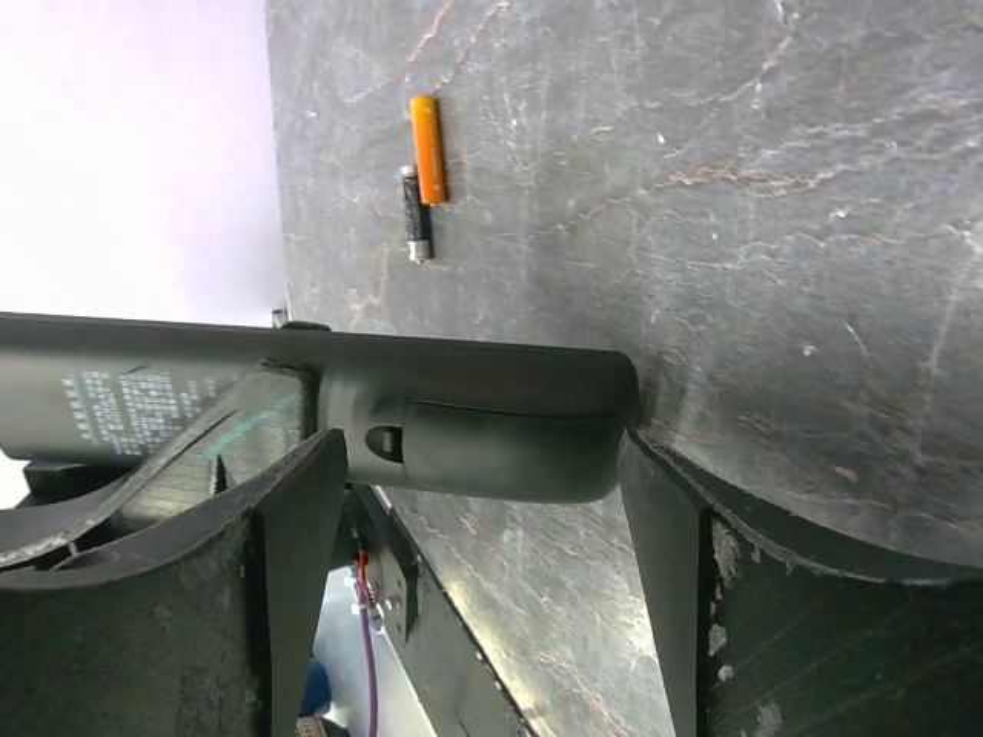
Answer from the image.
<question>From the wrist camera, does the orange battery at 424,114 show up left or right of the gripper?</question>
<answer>Left.</answer>
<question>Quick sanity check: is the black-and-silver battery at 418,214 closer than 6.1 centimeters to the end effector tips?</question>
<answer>No.</answer>
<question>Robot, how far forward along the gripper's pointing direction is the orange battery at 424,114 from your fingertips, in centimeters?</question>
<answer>Approx. 15.4 centimeters.</answer>
